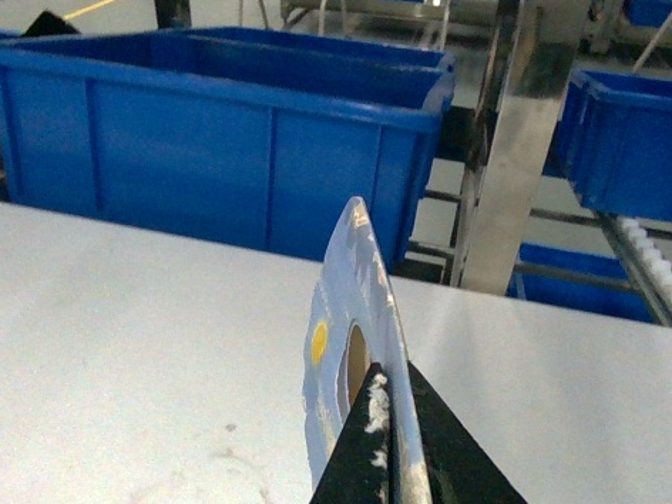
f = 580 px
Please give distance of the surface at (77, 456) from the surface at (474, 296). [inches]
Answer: ~12.0 inches
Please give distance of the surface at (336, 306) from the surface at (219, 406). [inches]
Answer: ~9.6 inches
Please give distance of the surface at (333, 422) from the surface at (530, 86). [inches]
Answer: ~11.9 inches
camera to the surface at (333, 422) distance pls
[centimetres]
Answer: Somewhere near 15.1 centimetres.
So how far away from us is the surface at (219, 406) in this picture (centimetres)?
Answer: The surface at (219, 406) sits about 37.0 centimetres away.
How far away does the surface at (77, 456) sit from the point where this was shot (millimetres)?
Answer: Its depth is about 336 millimetres.
